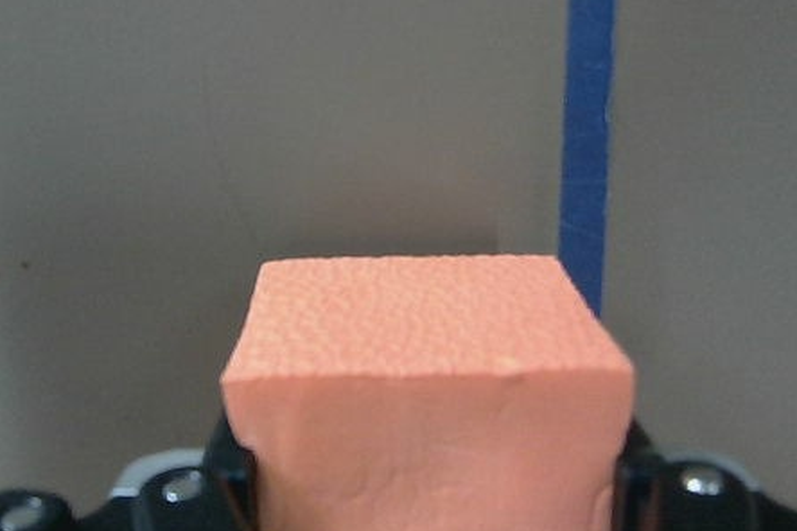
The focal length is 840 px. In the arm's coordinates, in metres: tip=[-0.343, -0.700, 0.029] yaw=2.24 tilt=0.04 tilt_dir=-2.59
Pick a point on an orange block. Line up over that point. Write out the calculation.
Orange block: at (428, 406)
Going straight down, the gripper lands at: (417, 408)
Offset right in the picture ≈ 0.000 m
Offset up in the picture ≈ 0.016 m
Picture right, in the arm's axes = (cos(yaw), sin(yaw)) = (cos(2.24), sin(2.24)) = (-0.620, 0.784)
Picture up, in the arm's axes = (-sin(yaw), cos(yaw)) = (-0.784, -0.620)
Move = offset right · picture right + offset up · picture up = 0.000 · (-0.620, 0.784) + 0.016 · (-0.784, -0.620) = (-0.013, -0.010) m
Target = tip + move = (-0.343, -0.700) + (-0.013, -0.010) = (-0.356, -0.710) m
Length of the move = √((-0.013)² + (-0.010)²) = 0.016 m
Already lined up (within 0.02 m)? 0.016 < 0.02, so yes
